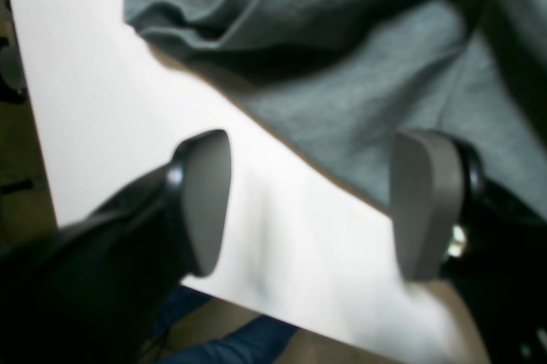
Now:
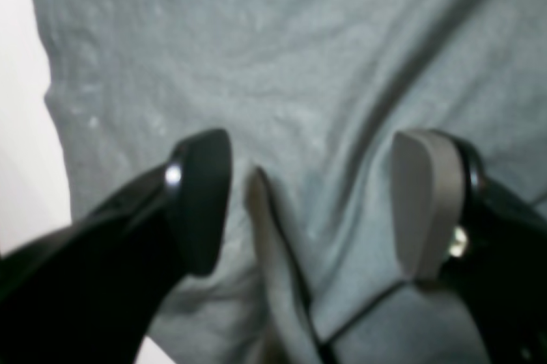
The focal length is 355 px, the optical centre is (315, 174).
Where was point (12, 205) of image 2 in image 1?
[48, 29]
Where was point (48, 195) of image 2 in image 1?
[107, 2]
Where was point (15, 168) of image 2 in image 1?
out of view
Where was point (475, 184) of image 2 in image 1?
on the gripper
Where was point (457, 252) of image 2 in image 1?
on the gripper
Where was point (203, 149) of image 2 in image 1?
on the gripper
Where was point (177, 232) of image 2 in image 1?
on the gripper
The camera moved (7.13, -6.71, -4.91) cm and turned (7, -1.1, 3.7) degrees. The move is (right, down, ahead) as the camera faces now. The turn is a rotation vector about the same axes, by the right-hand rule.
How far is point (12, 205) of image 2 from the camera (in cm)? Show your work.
In image 1: (48, 29)
Lens distortion: small
Corrected for the turn = (48, 29) rotated by (-7, 1.1, -3.7) degrees = (61, 95)
Disparity in y = 95 - 205 = -110 px
Pixels from centre = 95 - 174 = -79 px
Depth = (focal length * move down - pixels from centre * move ahead) / disparity = (355 * (-6.71) - (-79) * (-4.91)) / (-110) = (-2382.05 - 387.89) / (-110) = -2769.94 / (-110) = 25.2 cm
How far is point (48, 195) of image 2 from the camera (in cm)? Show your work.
In image 1: (107, 2)
Lens distortion: small
Corrected for the turn = (107, 2) rotated by (-7, 1.1, -3.7) degrees = (117, 67)
Disparity in y = 67 - 195 = -128 px
Pixels from centre = 67 - 174 = -107 px
Depth = (focal length * move down - pixels from centre * move ahead) / disparity = (355 * (-6.71) - (-107) * (-4.91)) / (-128) = (-2382.05 - 525.37) / (-128) = -2907.42 / (-128) = 22.7 cm
